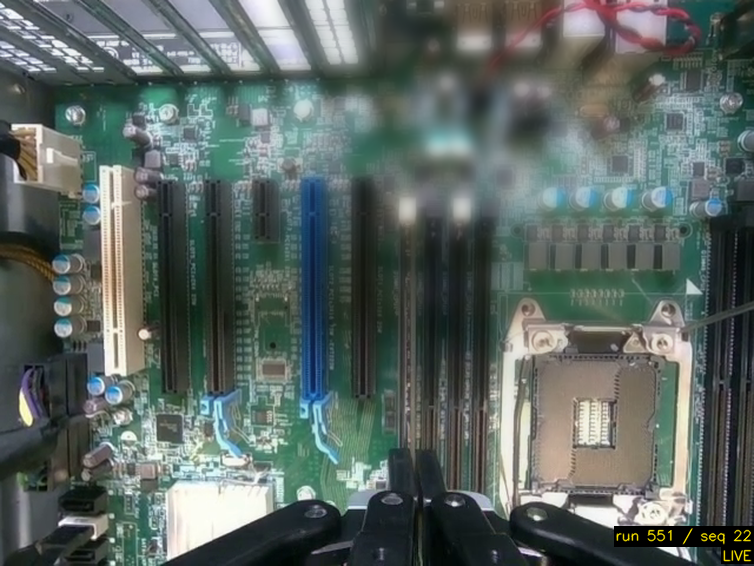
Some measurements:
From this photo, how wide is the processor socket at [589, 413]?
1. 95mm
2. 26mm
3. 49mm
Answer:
3
